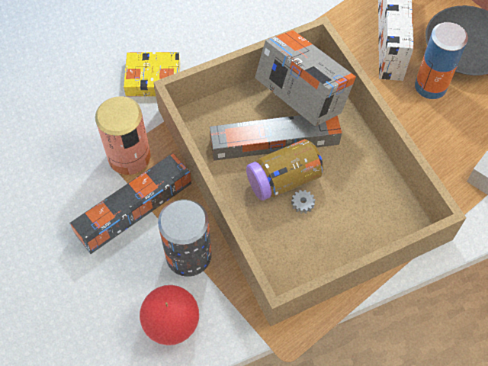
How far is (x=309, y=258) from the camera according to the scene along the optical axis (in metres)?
1.07

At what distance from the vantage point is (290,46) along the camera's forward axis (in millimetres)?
1115

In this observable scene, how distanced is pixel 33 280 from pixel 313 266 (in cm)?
40.1

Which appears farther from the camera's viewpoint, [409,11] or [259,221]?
[409,11]

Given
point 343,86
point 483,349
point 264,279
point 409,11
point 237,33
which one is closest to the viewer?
point 264,279

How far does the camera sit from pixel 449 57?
110.4 cm

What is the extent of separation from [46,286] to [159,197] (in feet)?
0.67

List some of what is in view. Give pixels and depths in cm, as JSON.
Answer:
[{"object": "jar", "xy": [285, 169], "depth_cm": 107.0}, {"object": "can", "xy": [440, 60], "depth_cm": 111.4}]

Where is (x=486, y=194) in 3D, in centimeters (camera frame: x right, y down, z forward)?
(36.7, 1.7, 112.2)

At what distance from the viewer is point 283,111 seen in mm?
1189

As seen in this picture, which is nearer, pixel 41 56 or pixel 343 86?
pixel 343 86

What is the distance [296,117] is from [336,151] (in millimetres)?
83

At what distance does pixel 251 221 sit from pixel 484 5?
2.736ft

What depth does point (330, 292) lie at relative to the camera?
40.09 inches

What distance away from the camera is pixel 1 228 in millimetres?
1095

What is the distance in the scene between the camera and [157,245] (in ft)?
3.55

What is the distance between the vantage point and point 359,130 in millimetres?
1172

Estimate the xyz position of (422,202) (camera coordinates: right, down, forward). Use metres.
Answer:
(0.266, 0.029, 1.101)
